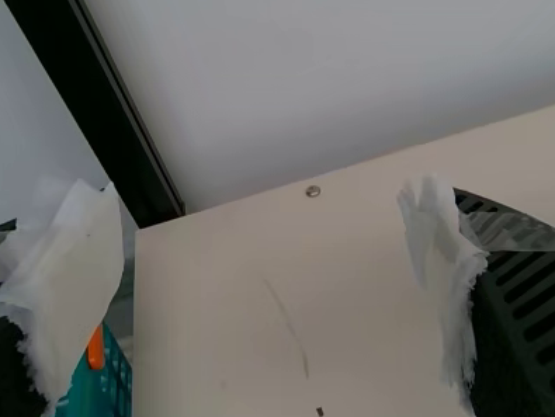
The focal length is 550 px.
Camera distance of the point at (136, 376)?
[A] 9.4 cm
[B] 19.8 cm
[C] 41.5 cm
[C]
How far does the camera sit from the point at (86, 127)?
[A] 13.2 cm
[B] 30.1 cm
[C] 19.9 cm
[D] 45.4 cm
[D]
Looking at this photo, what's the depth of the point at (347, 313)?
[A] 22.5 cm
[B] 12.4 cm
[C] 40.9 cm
[C]
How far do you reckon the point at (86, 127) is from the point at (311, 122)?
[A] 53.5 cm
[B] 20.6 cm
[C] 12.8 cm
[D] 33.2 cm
[B]
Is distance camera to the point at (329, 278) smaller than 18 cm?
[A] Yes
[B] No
[B]
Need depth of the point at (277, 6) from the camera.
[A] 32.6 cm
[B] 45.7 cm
[B]
